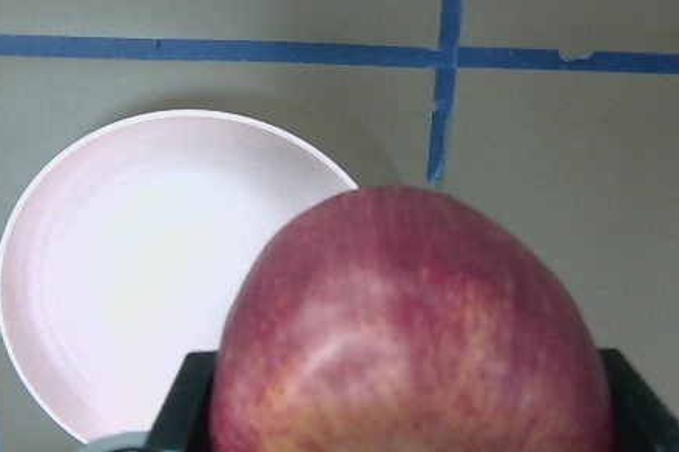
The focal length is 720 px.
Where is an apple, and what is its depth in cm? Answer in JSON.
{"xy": [409, 406], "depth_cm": 10.4}
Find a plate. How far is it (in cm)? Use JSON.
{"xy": [131, 241], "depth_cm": 36.5}
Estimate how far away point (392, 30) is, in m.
0.343
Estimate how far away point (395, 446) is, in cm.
10.4
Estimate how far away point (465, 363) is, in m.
0.106
